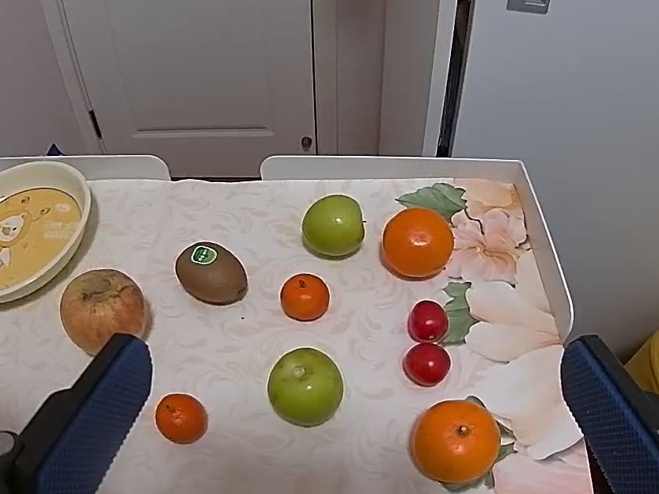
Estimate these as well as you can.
Suppose the image is mirrored so that its left and right trade places. Is the kiwi then on the left or right side? right
With sorted(objs, key=lambda o: o.x), would the apple appear after or before a detection at the image's centre column? before
Which side of the apple is the kiwi not on, right or left? left
If this photo were placed immediately to the left of another photo, would the plate at pixel (14, 233) be closer to the join than to this photo's outer edge? no
